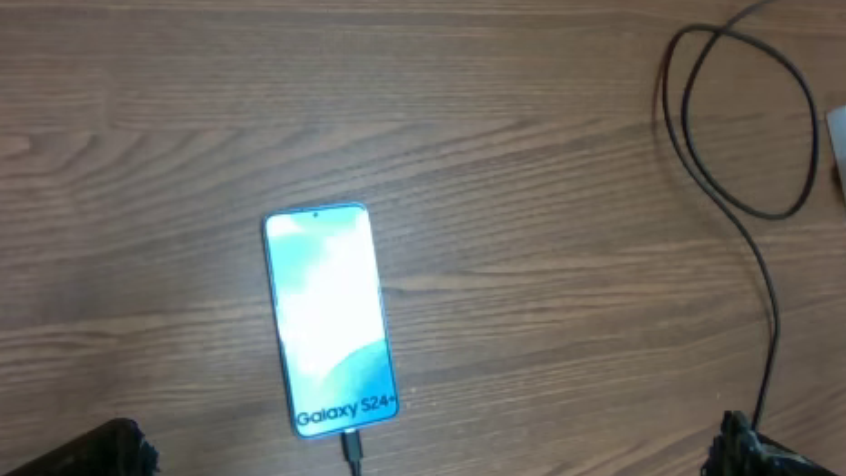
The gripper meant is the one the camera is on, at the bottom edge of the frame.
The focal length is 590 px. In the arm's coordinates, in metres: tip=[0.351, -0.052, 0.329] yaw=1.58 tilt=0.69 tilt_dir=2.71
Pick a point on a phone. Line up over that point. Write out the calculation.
Phone: at (320, 249)
Spot straight below the gripper: (271, 365)
Error right in the image ≈ 0.029 m
Error up in the image ≈ 0.082 m
Image right, in the arm's axes = (cos(yaw), sin(yaw)) = (cos(1.58), sin(1.58)) = (-0.009, 1.000)
Image up, in the arm's axes = (-sin(yaw), cos(yaw)) = (-1.000, -0.009)
Move = error right × image right + error up × image up = 0.029 × (-0.009, 1.000) + 0.082 × (-1.000, -0.009) = (-0.082, 0.028) m
Target = tip + move = (0.351, -0.052) + (-0.082, 0.028) = (0.269, -0.024) m
Distance to move = √((-0.082)² + 0.028²) = 0.087 m
Lined up to begin with (within 0.02 m)? 0.087 ≥ 0.02, so no
